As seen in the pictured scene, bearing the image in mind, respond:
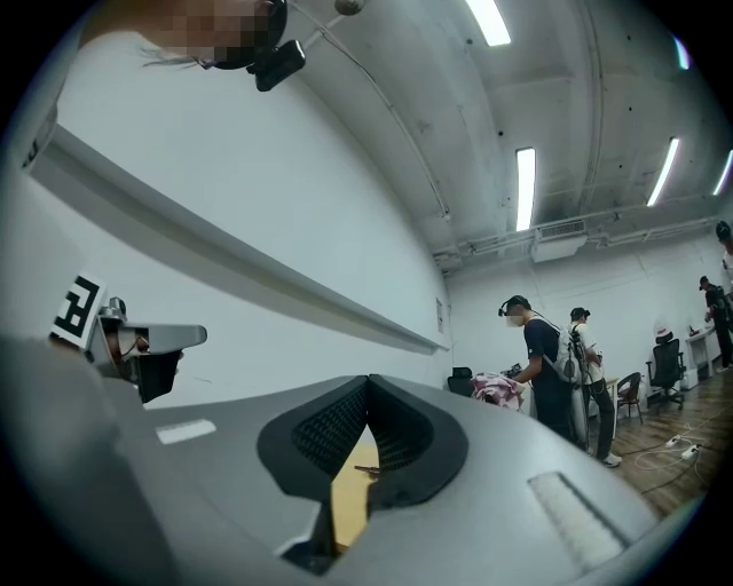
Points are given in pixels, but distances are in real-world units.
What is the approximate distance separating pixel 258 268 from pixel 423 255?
213.0 centimetres

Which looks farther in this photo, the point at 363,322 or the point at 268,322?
the point at 363,322

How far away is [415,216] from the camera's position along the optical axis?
7.537ft

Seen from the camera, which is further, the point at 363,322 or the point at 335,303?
the point at 363,322

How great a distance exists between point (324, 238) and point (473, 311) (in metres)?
3.005

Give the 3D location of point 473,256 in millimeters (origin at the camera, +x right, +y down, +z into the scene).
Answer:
(2093, -636, 3058)

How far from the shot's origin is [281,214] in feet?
2.160

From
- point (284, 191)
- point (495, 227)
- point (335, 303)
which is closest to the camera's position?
point (284, 191)

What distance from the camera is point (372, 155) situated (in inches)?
63.01

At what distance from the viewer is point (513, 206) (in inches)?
74.31

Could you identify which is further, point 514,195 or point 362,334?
point 514,195

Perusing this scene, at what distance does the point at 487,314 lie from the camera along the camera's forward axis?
105.39 inches

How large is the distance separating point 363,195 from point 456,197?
152.1 centimetres

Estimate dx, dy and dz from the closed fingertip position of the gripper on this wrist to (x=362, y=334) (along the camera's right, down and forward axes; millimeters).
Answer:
(-28, 275, 1104)

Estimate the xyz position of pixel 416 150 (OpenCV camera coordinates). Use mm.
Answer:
(463, -1315, 1341)

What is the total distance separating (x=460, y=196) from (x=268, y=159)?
2.298m

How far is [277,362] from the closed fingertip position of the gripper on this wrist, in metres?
0.744

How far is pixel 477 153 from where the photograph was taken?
1.452m

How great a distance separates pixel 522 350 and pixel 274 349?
3.294 meters

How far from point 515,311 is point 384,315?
1.145m

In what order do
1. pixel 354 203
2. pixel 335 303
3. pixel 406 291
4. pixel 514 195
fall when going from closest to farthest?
pixel 335 303
pixel 354 203
pixel 406 291
pixel 514 195

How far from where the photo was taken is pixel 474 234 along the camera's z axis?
2541 mm

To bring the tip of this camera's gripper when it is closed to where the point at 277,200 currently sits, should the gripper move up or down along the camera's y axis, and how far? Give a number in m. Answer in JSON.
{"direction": "up", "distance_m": 0.437}

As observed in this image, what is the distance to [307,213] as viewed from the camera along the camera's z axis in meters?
0.782

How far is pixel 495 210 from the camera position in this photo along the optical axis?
6.562 ft

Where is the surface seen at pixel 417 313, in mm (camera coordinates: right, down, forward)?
(518, 247, 1733)

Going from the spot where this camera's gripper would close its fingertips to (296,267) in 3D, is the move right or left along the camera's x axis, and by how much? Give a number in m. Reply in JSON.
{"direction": "left", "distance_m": 0.289}
